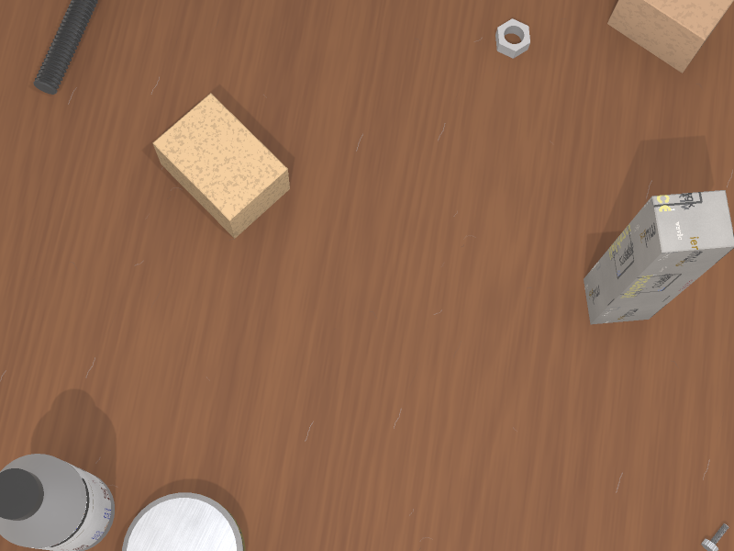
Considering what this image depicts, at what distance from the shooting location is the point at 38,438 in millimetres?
848

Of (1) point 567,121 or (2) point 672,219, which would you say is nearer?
(2) point 672,219

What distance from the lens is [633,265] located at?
2.476 feet

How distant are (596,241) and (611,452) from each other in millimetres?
167

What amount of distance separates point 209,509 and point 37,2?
44.6 cm

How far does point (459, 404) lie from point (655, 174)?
24.9 cm

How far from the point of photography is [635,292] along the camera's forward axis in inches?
31.14

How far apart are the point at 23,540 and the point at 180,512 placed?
0.126 m

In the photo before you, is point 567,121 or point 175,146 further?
point 567,121

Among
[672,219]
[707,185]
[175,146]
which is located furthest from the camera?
[707,185]

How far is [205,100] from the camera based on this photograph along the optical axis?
2.864 ft

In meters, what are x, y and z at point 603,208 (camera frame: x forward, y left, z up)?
(0.910, -0.189, 0.053)

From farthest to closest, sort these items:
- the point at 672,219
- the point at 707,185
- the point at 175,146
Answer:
the point at 707,185
the point at 175,146
the point at 672,219

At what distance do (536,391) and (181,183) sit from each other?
321 millimetres

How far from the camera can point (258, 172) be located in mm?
859

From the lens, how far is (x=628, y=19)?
0.928m

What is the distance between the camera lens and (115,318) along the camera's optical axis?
0.874 m

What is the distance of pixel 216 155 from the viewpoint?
86.2 centimetres

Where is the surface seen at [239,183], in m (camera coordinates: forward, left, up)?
(0.856, 0.096, 0.069)

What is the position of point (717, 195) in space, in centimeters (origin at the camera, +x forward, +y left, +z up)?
(70.3, -21.7, 5.0)

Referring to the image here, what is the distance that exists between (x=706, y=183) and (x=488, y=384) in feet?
0.805

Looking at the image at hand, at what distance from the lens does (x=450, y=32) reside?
94.7 cm

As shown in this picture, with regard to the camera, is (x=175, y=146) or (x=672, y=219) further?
(x=175, y=146)
